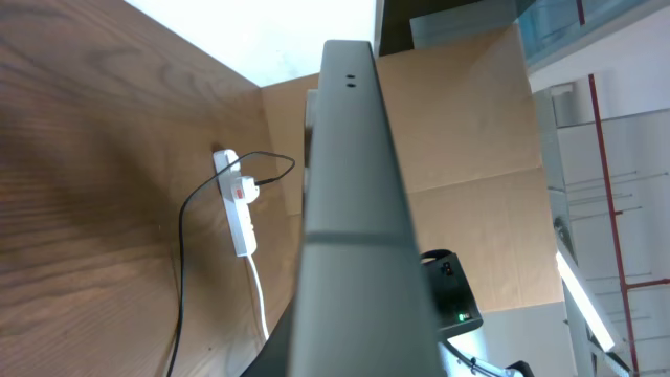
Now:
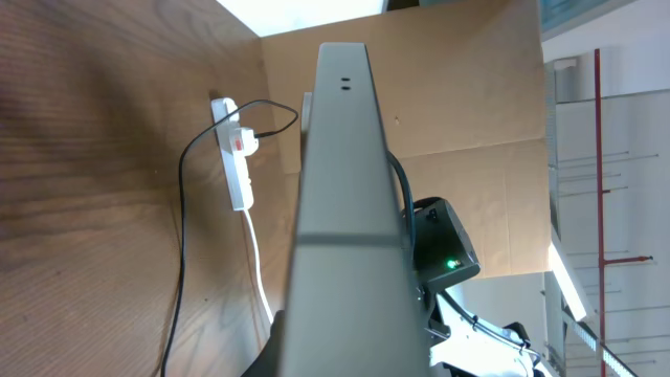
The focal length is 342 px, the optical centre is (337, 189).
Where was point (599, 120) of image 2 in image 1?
[602, 142]
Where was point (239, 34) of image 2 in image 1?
[239, 87]
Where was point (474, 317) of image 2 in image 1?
[472, 360]
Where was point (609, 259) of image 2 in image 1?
[632, 283]
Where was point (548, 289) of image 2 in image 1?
[570, 318]
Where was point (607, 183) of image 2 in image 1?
[619, 204]
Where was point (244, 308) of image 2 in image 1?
[249, 354]
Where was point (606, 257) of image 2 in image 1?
[628, 281]
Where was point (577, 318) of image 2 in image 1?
[605, 349]
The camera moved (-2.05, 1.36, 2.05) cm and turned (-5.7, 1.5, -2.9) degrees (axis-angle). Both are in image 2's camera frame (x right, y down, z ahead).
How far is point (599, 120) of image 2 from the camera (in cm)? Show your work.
Match in image 1: (602, 142)
Lens distortion: small
With the camera's turn undone = (602, 142) rotated by (5.7, -1.5, 2.9) degrees = (595, 121)
Disparity in x = 595 - 599 = -4 px, too small to triangulate
Estimated depth ≈ 306.3 cm
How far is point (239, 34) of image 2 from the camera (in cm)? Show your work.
Match in image 1: (239, 87)
Lens distortion: small
With the camera's turn undone = (239, 87) rotated by (5.7, -1.5, 2.9) degrees = (232, 42)
Disparity in y = 42 - 34 = 8 px, too small to triangulate
Estimated depth ≈ 81.7 cm
